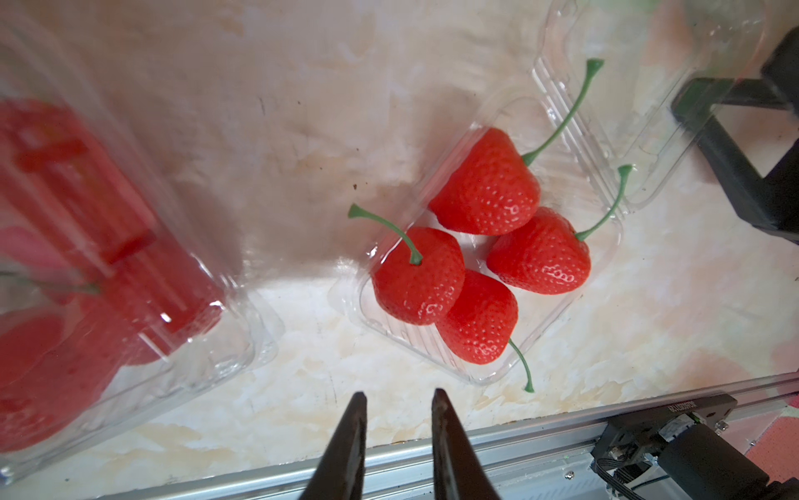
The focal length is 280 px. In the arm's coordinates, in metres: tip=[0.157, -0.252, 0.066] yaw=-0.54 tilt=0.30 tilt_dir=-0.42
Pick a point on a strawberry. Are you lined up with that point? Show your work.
Strawberry: at (417, 283)
Where the gripper would land: (364, 307)
Gap right in the image: about 0.018 m
Gap up in the image: about 0.024 m
Image right, in the arm's axes = (cos(yaw), sin(yaw)) = (cos(-0.54), sin(-0.54)) = (0.858, -0.514)
Image up, in the arm's axes = (-sin(yaw), cos(yaw)) = (0.514, 0.858)
Move = gap right * image right + gap up * image up = 0.018 * (0.858, -0.514) + 0.024 * (0.514, 0.858) = (0.028, 0.011) m
Target = tip + move = (0.157, -0.252) + (0.028, 0.011) = (0.185, -0.241) m
Distance to move = sqrt(0.028^2 + 0.011^2) = 0.030 m
Lined up (within 0.02 m)? 0.030 >= 0.02, so no
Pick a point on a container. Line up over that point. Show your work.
Container: at (664, 42)
Where the gripper would land: (364, 307)
Gap right in the image: about 0.148 m
Gap up in the image: about 0.111 m
Image right, in the arm's axes = (cos(yaw), sin(yaw)) = (cos(-0.54), sin(-0.54)) = (0.858, -0.514)
Image up, in the arm's axes = (-sin(yaw), cos(yaw)) = (0.514, 0.858)
Move = gap right * image right + gap up * image up = 0.148 * (0.858, -0.514) + 0.111 * (0.514, 0.858) = (0.184, 0.019) m
Target = tip + move = (0.157, -0.252) + (0.184, 0.019) = (0.341, -0.233) m
Distance to move = sqrt(0.184^2 + 0.019^2) = 0.185 m
Lined up to begin with (within 0.02 m)? 0.185 >= 0.02, so no
